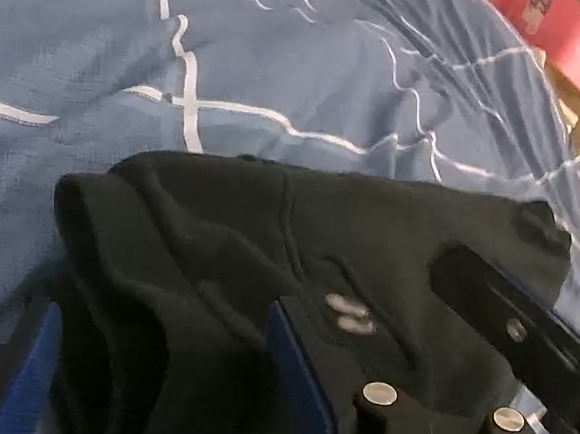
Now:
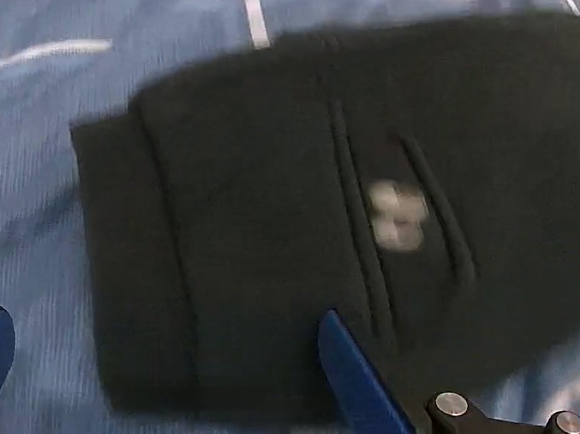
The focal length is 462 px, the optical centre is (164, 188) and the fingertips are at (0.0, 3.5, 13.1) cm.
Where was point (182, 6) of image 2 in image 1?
[122, 102]
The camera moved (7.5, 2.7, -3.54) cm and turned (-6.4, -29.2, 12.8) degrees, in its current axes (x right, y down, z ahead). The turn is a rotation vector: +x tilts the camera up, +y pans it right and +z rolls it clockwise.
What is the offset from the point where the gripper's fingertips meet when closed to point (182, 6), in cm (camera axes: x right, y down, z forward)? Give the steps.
Same point in image 1: (122, 102)
Lens distortion: small
Corrected for the turn = (122, 102) rotated by (6.4, 29.2, -12.8) degrees = (342, 22)
Shift in x = 342 - 182 = 160 px
Pixels from centre = 342 - 164 = 178 px
Depth = (focal length × move right - pixels from centre × move ahead) / shift = (462 × 7.5 - 178 × (-3.54)) / 160 = (3465 - (-630.12)) / 160 = 4095.12 / 160 = 25.6 cm
Right of the camera ≈ 1.1 cm
Down from the camera ≈ -10.7 cm
From the fingertips = (right, down, depth) - fingertips = (1.1, -10.7, 25.6) - (0.0, 3.5, 13.1) = (1.1, -14.2, 12.5) cm
Is that point where the fingertips would close? no
